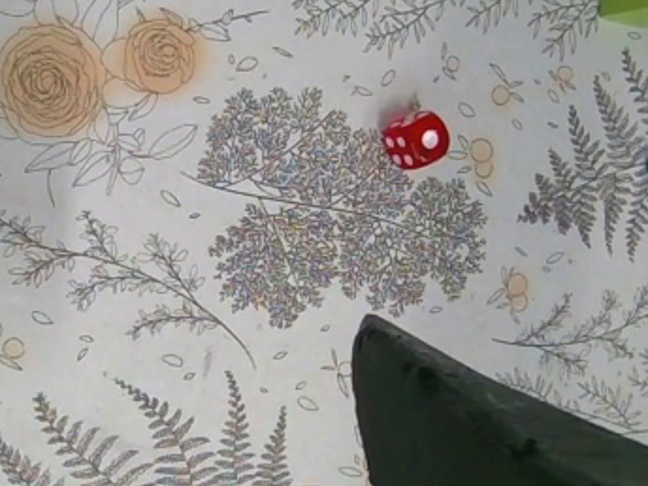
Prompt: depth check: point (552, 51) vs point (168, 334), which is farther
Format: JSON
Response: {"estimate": "point (552, 51)"}

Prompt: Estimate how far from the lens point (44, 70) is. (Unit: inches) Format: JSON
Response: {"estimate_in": 10.3}

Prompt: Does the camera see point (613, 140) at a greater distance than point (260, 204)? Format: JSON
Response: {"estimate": true}

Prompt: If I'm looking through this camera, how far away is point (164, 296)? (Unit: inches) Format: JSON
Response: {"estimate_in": 11.5}

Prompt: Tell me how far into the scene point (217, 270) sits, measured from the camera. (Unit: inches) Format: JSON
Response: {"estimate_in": 11.8}

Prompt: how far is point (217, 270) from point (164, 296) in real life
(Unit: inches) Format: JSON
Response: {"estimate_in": 0.9}

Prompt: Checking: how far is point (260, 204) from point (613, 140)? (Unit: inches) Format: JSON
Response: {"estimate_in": 6.7}

